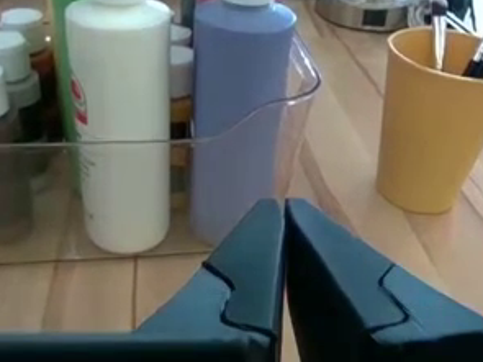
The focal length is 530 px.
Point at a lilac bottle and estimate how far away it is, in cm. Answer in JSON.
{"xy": [243, 25], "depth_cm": 24.2}
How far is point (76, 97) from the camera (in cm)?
25.6
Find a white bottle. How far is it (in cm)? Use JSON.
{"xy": [120, 22], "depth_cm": 22.9}
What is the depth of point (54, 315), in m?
0.268
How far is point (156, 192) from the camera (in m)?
0.279
